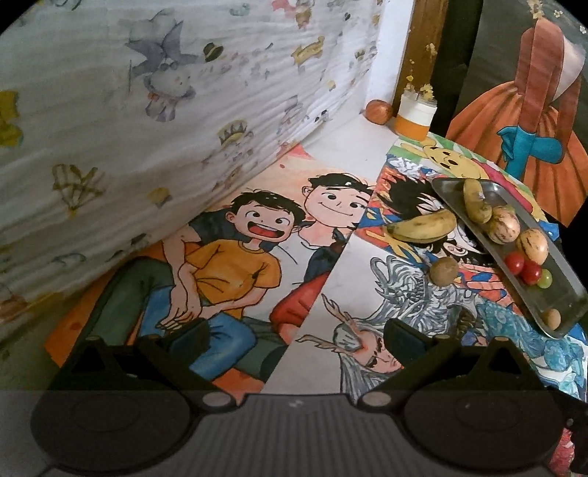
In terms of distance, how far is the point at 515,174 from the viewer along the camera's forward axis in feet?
2.094

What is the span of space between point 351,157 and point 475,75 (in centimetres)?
59.9

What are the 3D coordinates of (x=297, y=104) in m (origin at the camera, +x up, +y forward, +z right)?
(0.166, 0.269, 0.002)

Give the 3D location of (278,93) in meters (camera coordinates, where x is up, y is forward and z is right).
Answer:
(0.153, 0.227, -0.017)

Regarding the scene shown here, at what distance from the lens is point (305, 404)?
0.056 metres

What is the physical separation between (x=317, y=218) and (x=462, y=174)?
0.362 meters

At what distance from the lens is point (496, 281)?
0.807 ft

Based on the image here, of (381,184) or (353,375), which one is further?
(381,184)

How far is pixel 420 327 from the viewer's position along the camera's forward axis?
0.193 metres

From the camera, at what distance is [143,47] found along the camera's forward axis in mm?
97

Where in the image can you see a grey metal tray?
(566,272)

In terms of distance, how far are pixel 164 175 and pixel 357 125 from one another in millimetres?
466

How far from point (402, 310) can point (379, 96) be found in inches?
22.87

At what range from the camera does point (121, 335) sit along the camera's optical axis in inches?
5.90

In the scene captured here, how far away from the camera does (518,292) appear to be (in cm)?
22.1

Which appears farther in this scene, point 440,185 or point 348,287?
point 440,185

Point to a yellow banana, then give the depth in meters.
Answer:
[423, 225], 0.248 meters

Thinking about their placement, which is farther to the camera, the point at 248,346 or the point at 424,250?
the point at 424,250

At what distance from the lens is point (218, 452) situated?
1.54 inches

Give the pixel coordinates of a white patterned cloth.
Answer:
(147,128)

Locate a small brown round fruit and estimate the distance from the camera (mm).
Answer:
[444, 270], 219 mm
